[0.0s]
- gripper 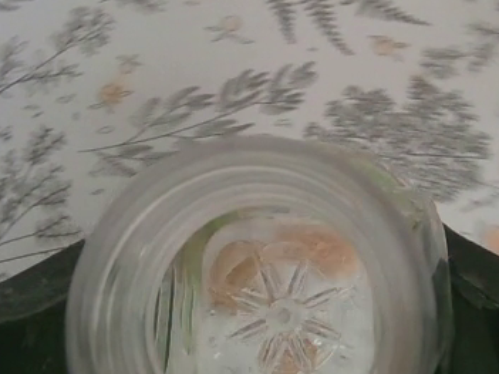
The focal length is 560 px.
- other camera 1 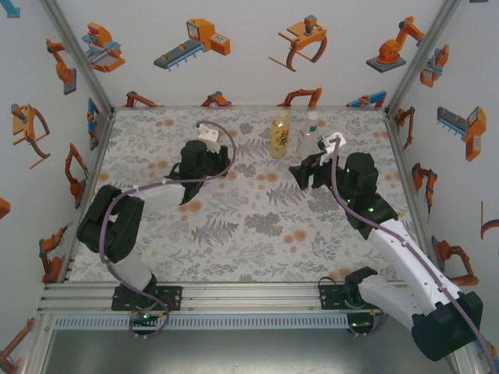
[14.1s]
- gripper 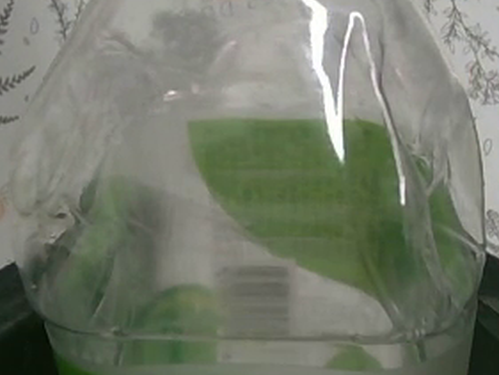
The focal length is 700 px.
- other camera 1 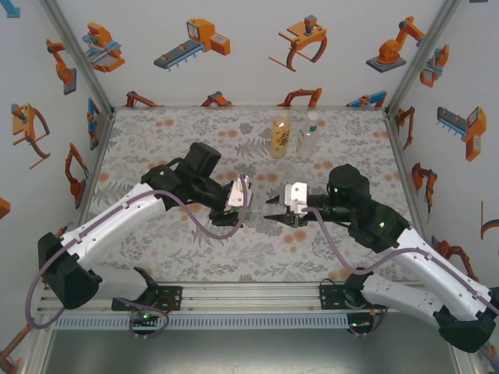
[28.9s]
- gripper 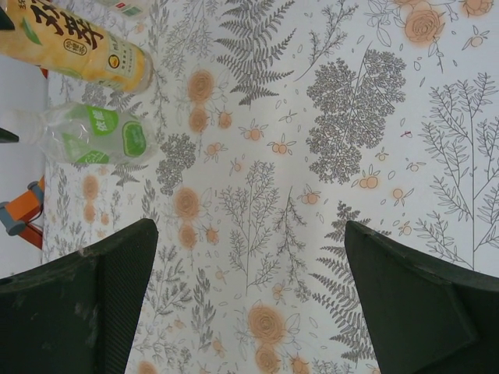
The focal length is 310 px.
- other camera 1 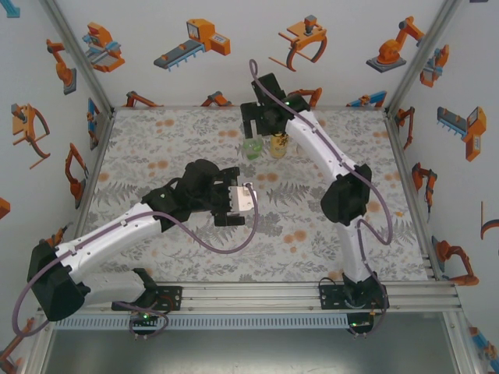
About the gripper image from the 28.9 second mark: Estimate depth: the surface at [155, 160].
Roughly 0.414 m.
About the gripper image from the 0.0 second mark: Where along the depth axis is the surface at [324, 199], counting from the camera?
The depth is 0.097 m.
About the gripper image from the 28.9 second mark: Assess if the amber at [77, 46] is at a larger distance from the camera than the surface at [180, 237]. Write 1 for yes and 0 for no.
0
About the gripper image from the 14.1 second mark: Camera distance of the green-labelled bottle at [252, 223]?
Around 0.076 m.
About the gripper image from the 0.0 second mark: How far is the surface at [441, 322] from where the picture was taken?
Estimated at 0.088 m.
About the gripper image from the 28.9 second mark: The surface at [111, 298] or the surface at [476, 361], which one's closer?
The surface at [476, 361] is in front.
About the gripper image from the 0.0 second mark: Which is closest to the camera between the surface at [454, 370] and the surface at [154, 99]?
Pretty sure it's the surface at [454, 370].
